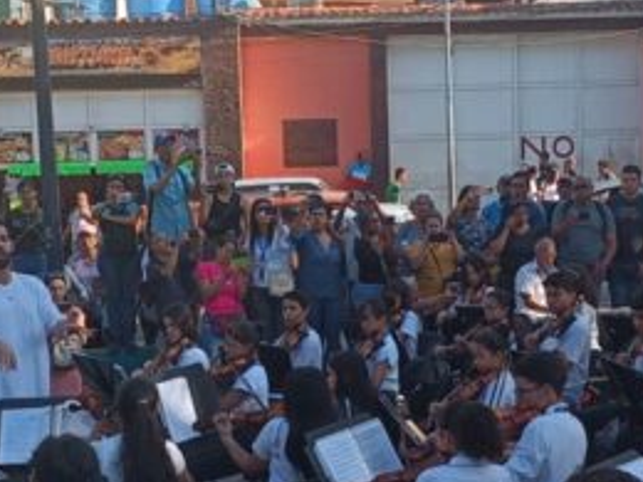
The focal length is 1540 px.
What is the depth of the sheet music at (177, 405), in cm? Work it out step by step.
Edge pixels: (169, 377), (186, 441)
Physical size ~ 37.2 cm
Size in the image = sqrt((186 - 169)**2 + (441 - 377)**2) = 66 px
Distance from the camera = focal length * physical size / size in the image = 1540 * 37.2 / 66 = 868.0 cm
